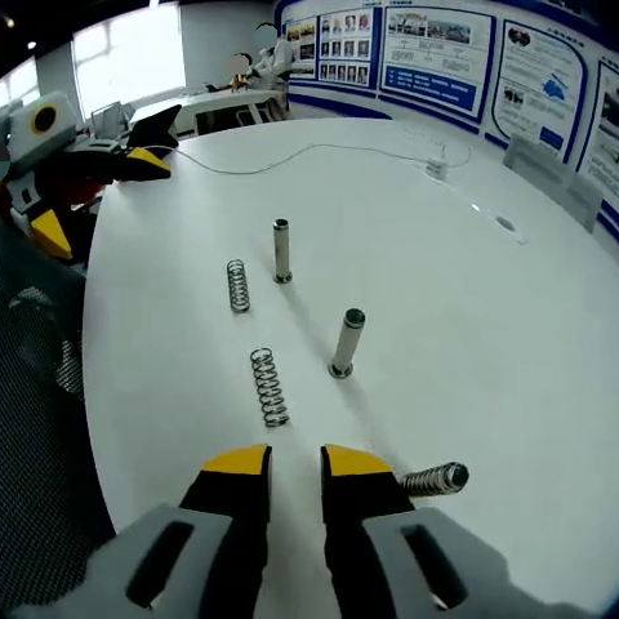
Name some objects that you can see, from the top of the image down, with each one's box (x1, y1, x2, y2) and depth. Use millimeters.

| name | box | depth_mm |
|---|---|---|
| white desk | [130, 90, 280, 135] | 1418 |
| metal pin | [273, 218, 293, 284] | 230 |
| metal spring | [227, 259, 250, 313] | 230 |
| metal pin | [329, 308, 366, 378] | 173 |
| metal spring | [249, 348, 289, 427] | 166 |

